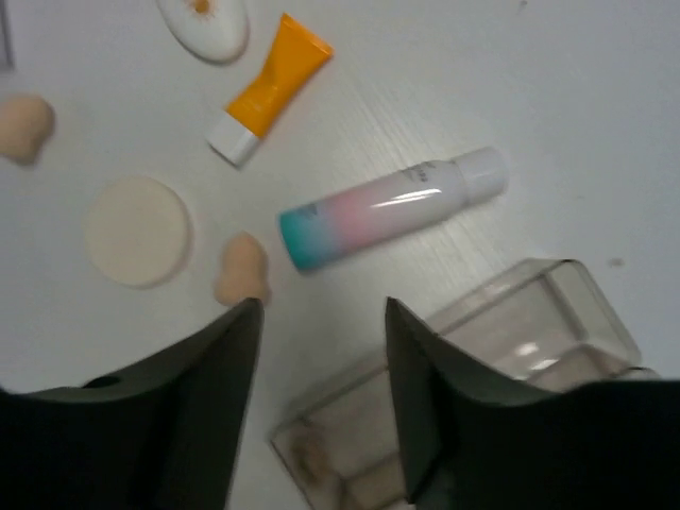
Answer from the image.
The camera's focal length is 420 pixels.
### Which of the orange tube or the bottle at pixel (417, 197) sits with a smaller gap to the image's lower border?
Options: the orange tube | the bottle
the bottle

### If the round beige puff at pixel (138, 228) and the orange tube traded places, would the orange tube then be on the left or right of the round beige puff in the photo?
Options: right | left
left

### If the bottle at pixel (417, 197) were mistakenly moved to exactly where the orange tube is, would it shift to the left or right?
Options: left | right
left

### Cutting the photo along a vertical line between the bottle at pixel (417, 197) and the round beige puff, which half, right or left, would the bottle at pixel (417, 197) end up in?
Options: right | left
right

